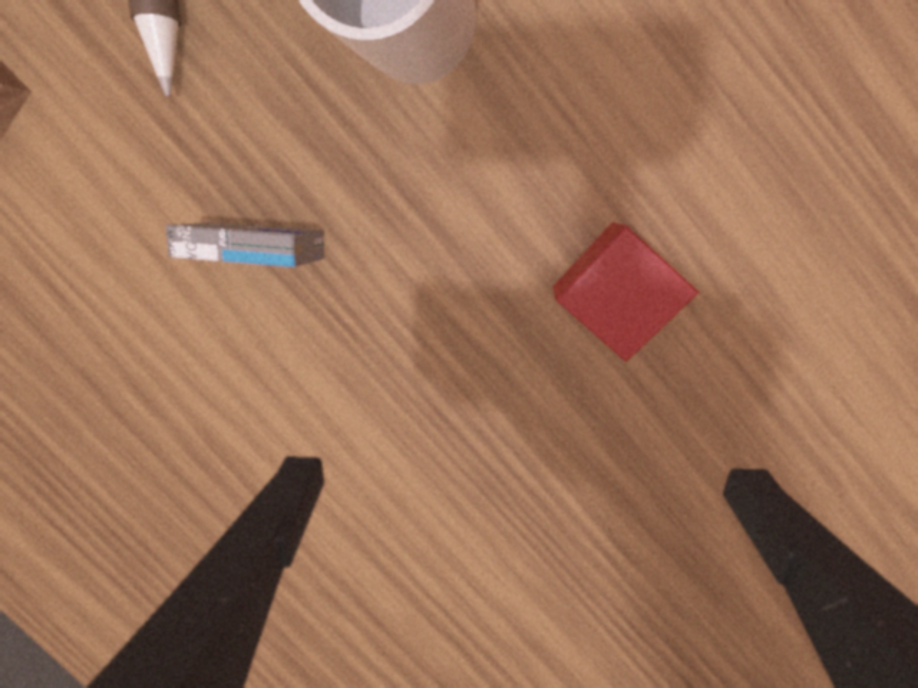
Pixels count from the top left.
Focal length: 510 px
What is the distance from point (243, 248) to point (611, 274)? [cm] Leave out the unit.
14.2
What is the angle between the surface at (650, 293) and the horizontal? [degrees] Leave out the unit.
0
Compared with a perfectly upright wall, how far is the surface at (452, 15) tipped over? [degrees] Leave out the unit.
1
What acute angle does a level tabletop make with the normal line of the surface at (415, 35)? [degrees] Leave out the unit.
0
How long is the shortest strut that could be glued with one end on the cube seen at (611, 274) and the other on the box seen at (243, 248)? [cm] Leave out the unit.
10.2
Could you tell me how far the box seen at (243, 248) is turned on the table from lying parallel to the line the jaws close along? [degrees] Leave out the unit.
3
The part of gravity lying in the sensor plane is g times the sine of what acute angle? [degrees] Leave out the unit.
17
